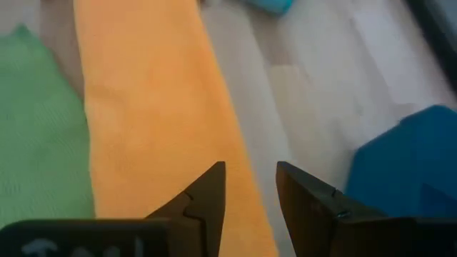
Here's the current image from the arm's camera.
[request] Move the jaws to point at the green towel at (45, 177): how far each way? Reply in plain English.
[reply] Just 4.9 inches left and 0.9 inches down.
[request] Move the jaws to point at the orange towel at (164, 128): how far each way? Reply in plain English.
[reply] Just 2.2 inches left and 0.0 inches up.
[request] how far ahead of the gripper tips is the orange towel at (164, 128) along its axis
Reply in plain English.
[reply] 2.1 inches forward.
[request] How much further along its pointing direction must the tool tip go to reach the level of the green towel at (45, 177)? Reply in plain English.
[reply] The green towel at (45, 177): 1.0 inches.
